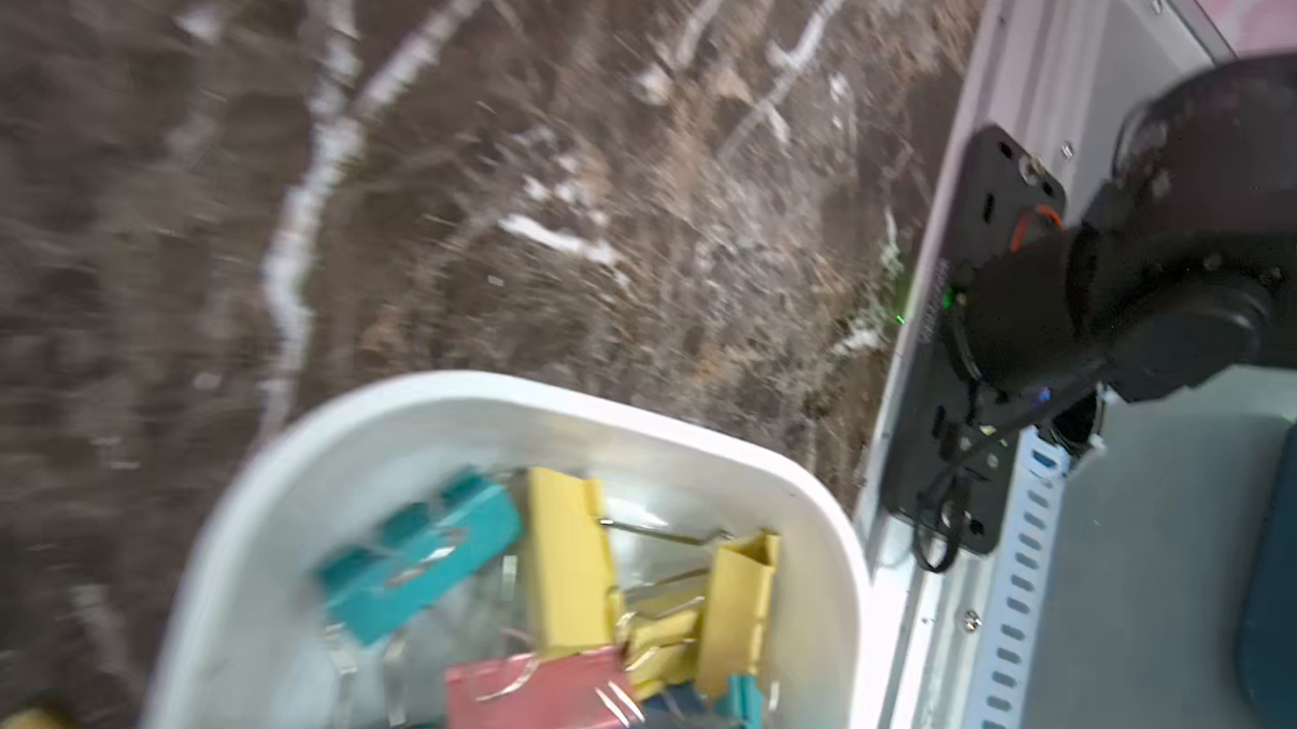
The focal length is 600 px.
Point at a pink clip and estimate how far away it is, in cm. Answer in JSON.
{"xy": [572, 700], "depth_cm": 17.0}
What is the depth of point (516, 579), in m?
0.194
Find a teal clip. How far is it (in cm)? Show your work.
Pixel: (442, 536)
Edge pixels: (392, 516), (444, 592)
Apparent size = √((444 - 392)² + (592 - 516)²) = 92 px
True size ≈ 2.5 cm
Distance from the camera = focal length × true size / apparent size = 600 × 2.5 / 92 = 16.3 cm
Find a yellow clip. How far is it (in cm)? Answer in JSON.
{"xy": [745, 563], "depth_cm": 19.5}
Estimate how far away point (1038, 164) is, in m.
0.319
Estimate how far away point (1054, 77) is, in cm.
34.8
